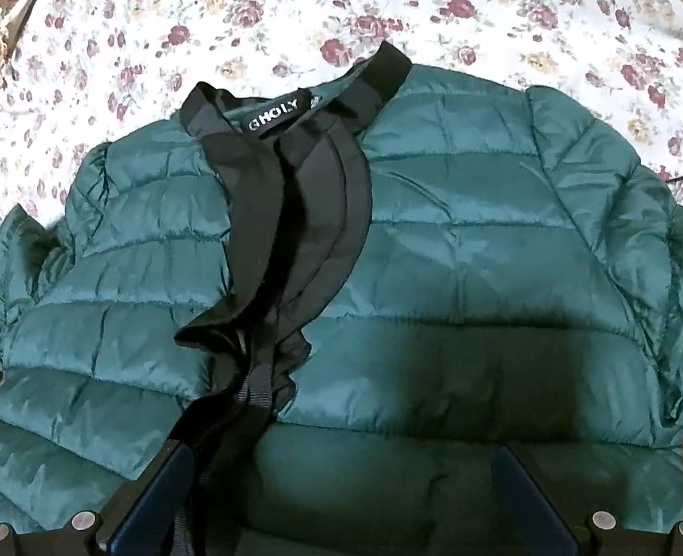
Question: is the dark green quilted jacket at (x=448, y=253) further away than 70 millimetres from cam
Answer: Yes

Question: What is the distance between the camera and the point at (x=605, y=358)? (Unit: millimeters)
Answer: Around 117 millimetres.

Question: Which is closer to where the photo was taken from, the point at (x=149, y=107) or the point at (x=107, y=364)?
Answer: That would be the point at (x=107, y=364).

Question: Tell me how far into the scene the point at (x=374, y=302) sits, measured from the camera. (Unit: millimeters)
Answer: Its depth is about 158 millimetres.

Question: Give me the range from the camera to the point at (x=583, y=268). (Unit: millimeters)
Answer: That's 138 millimetres.

